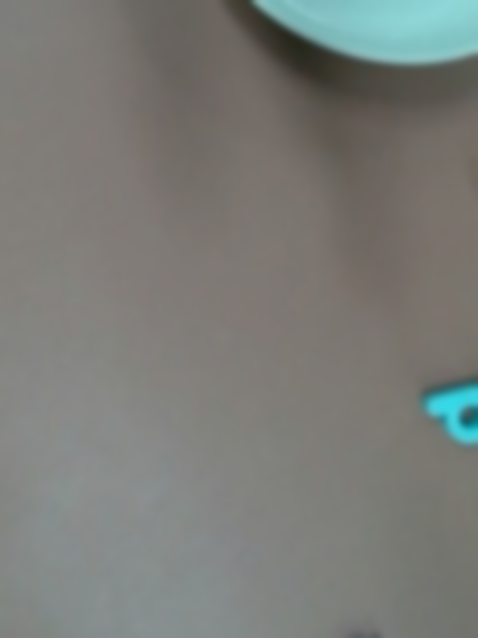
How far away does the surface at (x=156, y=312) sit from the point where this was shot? 332 mm
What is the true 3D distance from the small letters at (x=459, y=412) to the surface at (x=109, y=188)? 186 mm
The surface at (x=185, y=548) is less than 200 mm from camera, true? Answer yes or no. No
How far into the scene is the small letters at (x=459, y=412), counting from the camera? 352 mm
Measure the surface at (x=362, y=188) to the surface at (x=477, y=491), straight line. 151 mm
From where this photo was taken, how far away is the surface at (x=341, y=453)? 353 mm
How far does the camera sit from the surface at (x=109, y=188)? 322 mm
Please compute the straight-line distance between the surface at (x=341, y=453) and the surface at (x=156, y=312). 105 mm
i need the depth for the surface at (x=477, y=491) 366 mm
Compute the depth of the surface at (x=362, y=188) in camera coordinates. 341 mm
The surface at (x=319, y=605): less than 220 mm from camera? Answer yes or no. No
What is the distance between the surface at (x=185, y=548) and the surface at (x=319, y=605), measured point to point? 67 mm
